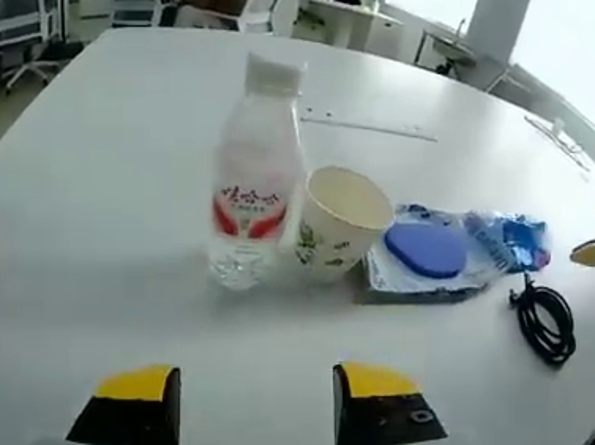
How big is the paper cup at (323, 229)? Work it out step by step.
Physical span ≈ 8.8 cm
Edges: (297, 260), (368, 179)
Span in the image = √((368 − 297)² + (260 − 179)²) = 108 px
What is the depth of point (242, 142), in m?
0.175
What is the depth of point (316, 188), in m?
0.259
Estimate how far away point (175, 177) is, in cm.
34.7
